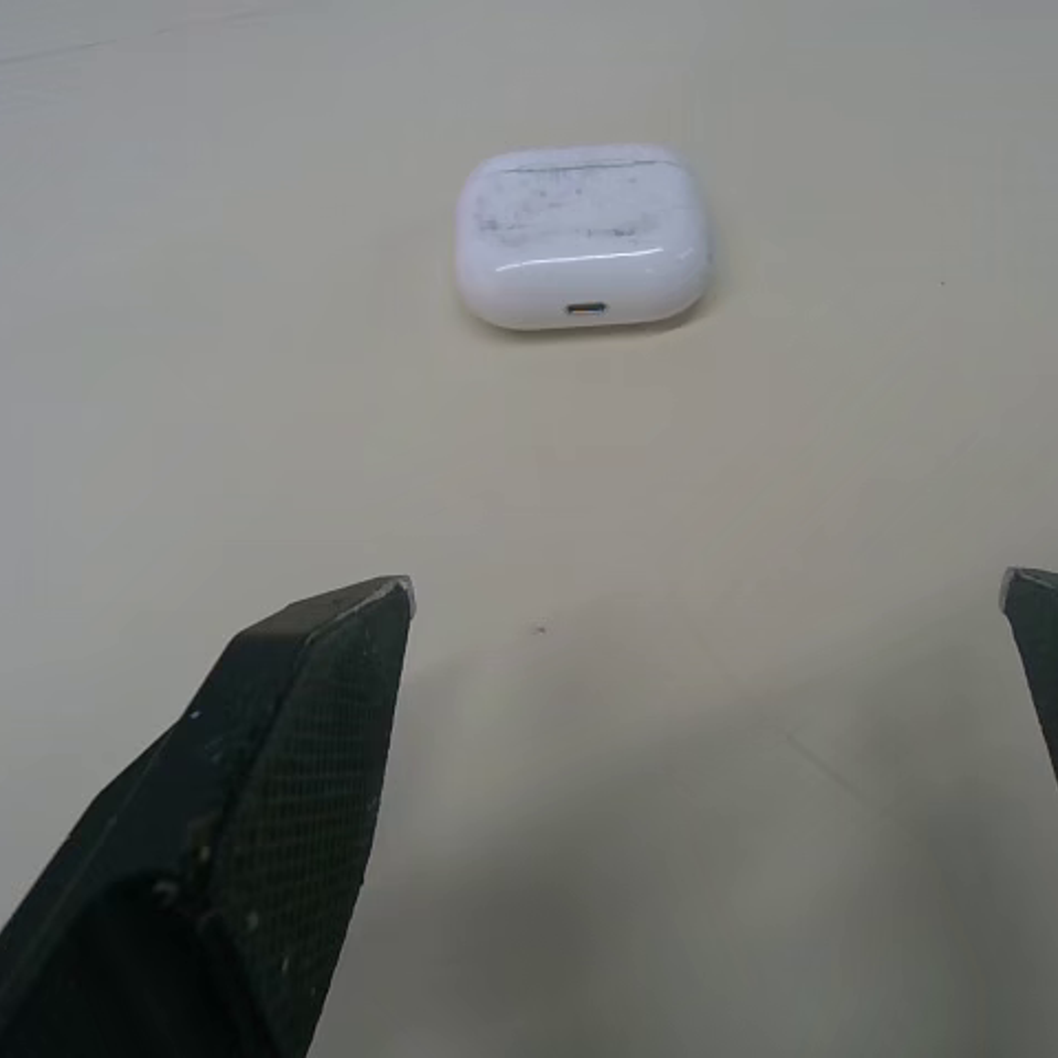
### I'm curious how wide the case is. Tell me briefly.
About 48 millimetres across.

